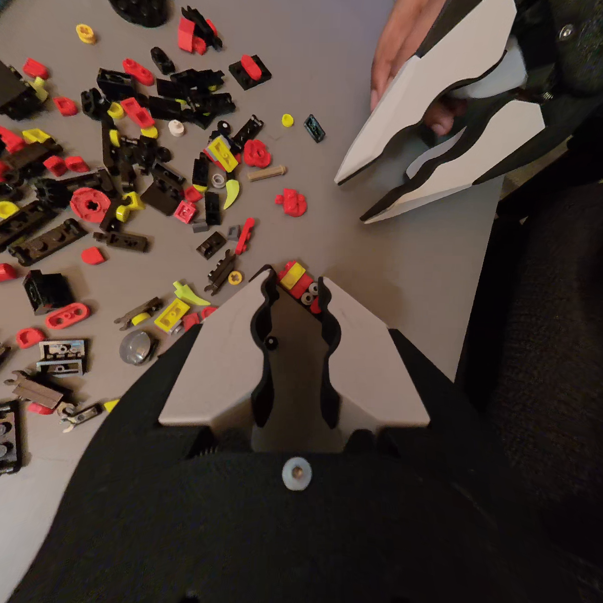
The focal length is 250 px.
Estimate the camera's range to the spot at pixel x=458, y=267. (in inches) Approx. 8.4 in
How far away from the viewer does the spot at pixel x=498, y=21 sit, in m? Approx. 0.113 m
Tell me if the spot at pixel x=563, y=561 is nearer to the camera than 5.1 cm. No
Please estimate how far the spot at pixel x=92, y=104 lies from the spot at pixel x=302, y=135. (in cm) Approx. 12.0 cm
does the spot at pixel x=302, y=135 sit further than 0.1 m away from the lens Yes
